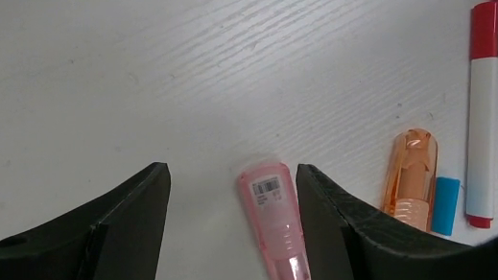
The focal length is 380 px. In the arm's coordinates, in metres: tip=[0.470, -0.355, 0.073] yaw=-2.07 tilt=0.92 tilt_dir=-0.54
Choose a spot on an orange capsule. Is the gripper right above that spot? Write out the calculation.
Orange capsule: at (409, 173)
Going straight down, the gripper lands at: (229, 163)
Offset right in the picture ~ 0.094 m
Offset up in the picture ~ -0.006 m
Picture right, in the arm's axes = (cos(yaw), sin(yaw)) = (cos(-2.07), sin(-2.07)) = (-0.479, -0.878)
Picture up, in the arm's axes = (-sin(yaw), cos(yaw)) = (0.878, -0.479)
Move = offset right * picture right + offset up * picture up = 0.094 * (-0.479, -0.878) + (-0.006) * (0.878, -0.479) = (-0.050, -0.080) m
Target = tip + move = (0.470, -0.355) + (-0.050, -0.080) = (0.420, -0.435) m
Length of the move = sqrt((-0.050)**2 + (-0.080)**2) = 0.094 m
Lined up (within 0.02 m)? 0.094 >= 0.02, so no
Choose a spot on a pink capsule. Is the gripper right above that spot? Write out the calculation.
Pink capsule: at (277, 241)
Going straight down, the gripper lands at: (229, 163)
Offset right in the picture ~ 0.024 m
Offset up in the picture ~ -0.040 m
Picture right, in the arm's axes = (cos(yaw), sin(yaw)) = (cos(-2.07), sin(-2.07)) = (-0.479, -0.878)
Picture up, in the arm's axes = (-sin(yaw), cos(yaw)) = (0.878, -0.479)
Move = offset right * picture right + offset up * picture up = 0.024 * (-0.479, -0.878) + (-0.040) * (0.878, -0.479) = (-0.047, -0.002) m
Target = tip + move = (0.470, -0.355) + (-0.047, -0.002) = (0.423, -0.357) m
Length of the move = sqrt((-0.047)**2 + (-0.002)**2) = 0.047 m
Lined up (within 0.02 m)? 0.047 >= 0.02, so no
